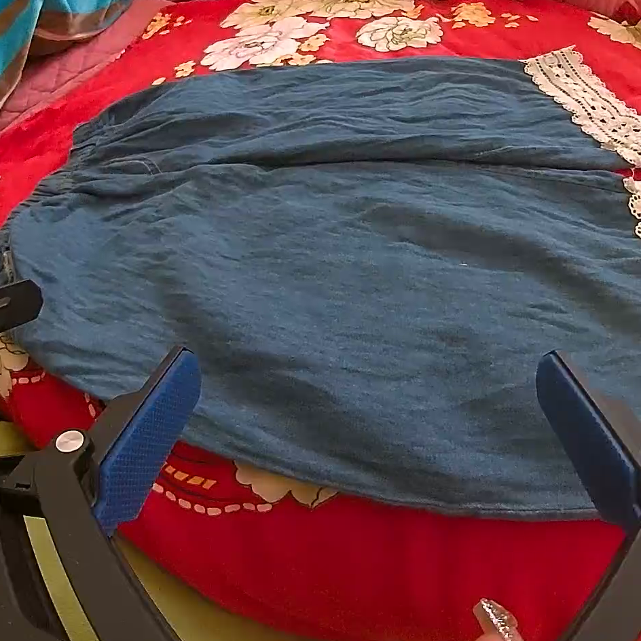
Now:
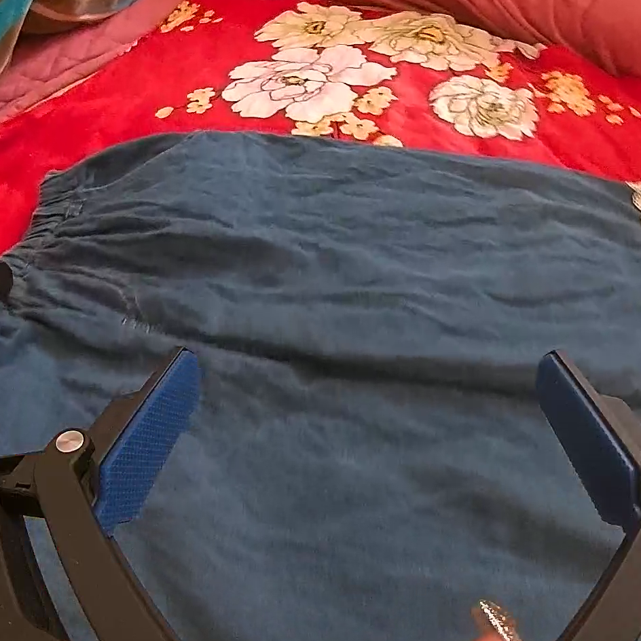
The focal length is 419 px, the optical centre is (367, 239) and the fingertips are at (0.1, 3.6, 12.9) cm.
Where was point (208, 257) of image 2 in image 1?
[200, 134]
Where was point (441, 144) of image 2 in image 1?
[362, 58]
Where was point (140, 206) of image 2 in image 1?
[151, 116]
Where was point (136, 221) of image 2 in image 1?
[149, 123]
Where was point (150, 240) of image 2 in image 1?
[160, 130]
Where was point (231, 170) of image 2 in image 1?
[211, 91]
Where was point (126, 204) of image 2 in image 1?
[141, 118]
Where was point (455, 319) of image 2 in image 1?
[366, 127]
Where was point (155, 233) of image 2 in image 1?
[163, 125]
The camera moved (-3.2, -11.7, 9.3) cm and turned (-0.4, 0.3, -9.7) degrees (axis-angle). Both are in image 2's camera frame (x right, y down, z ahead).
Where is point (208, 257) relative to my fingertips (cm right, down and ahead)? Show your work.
Same point in image 1: (200, 134)
Lens distortion: too large to triangulate
Depth by eye ≈ 20.8 cm
Right of the camera ≈ -8.3 cm
Down from the camera ≈ 0.9 cm
From the fingertips = (right, down, depth) - fingertips = (-8.3, 0.9, 20.8) - (0.1, 3.6, 12.9) = (-8.4, -2.7, 7.9) cm
Between the fingers? no
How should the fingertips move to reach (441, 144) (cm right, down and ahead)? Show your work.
Same point in image 1: (362, 58)
Lens distortion: too large to triangulate
Depth by eye ≈ 32.2 cm
Right of the camera ≈ 5.8 cm
Down from the camera ≈ -7.5 cm
From the fingertips = (right, down, depth) - fingertips = (5.8, -7.5, 32.2) - (0.1, 3.6, 12.9) = (5.7, -11.1, 19.3) cm
Between the fingers? no
